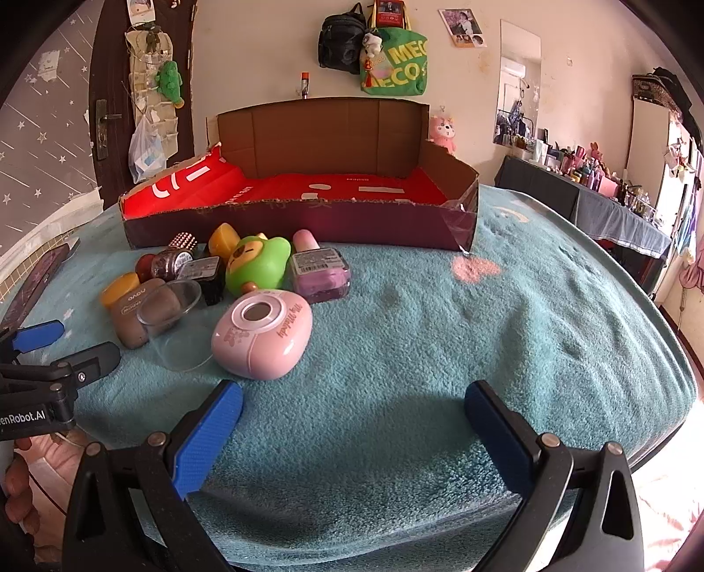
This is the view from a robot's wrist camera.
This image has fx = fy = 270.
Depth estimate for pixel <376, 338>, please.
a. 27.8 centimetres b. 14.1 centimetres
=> b
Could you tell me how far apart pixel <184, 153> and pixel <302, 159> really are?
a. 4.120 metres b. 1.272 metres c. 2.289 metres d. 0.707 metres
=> b
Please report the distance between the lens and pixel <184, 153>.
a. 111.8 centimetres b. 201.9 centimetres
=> a
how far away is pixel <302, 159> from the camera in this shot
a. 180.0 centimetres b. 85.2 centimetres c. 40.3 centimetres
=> c
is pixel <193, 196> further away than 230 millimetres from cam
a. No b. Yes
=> b
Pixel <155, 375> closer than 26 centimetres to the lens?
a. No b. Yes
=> b
